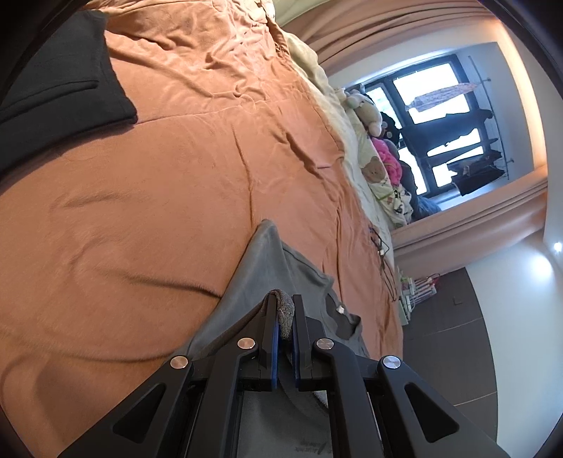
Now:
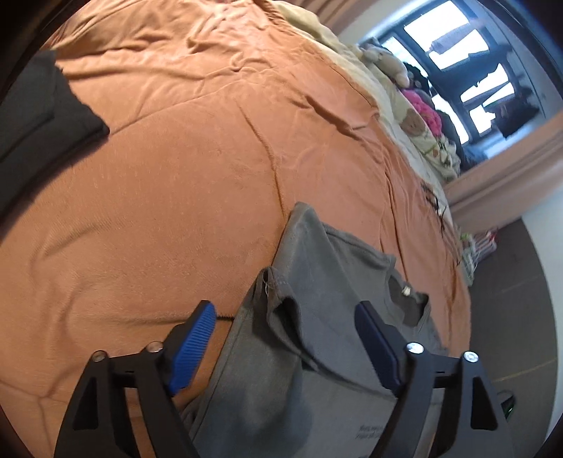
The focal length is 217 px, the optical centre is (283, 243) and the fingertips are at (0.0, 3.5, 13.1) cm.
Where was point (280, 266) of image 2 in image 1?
[248, 259]
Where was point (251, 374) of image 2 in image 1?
[220, 340]
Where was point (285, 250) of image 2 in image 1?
[253, 250]
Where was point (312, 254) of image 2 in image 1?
[270, 259]
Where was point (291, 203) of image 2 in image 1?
[258, 218]
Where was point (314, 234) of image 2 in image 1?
[273, 245]
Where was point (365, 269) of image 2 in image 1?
[307, 283]
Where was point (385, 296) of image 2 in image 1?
[321, 307]
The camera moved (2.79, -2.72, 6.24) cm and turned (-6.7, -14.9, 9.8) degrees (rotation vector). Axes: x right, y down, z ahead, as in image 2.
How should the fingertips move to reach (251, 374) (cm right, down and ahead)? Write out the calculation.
Match in image 1: (220, 340)
Lens distortion: too large to triangulate
Estimated depth ≈ 14.1 cm
Right of the camera ≈ -2.4 cm
Down from the camera ≈ 10.0 cm
Offset = (right, down, depth) - fingertips = (-2.4, 10.0, 14.1) - (0.0, 3.5, 13.1) = (-2.4, 6.5, 1.0) cm
Between the fingers? no
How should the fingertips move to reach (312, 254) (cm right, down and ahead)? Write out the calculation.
Match in image 1: (270, 259)
Lens distortion: small
Without the rotation = (270, 259) rotated by (6.7, 14.9, -9.8) degrees = (328, 231)
Disparity in y = 231 - 254 = -23 px
Pixels from centre = 231 - 243 = -12 px
Depth = (focal length × move down - pixels from centre × move ahead) / disparity = (217 × (-2.72) - (-12) × 6.24) / (-23) = (-590.24 - (-74.88)) / (-23) = -515.36 / (-23) = 22.4 cm
Right of the camera = (x - centre x) × depth / focal length = (312 - 283) × 22.4 / 217 = 3.0 cm
Down from the camera = (y - centre y) × depth / focal length = (254 - 243) × 22.4 / 217 = 1.1 cm
Offset = (right, down, depth) - fingertips = (3.0, 1.1, 22.4) - (0.0, 3.5, 13.1) = (3.0, -2.4, 9.3) cm
Between the fingers? no
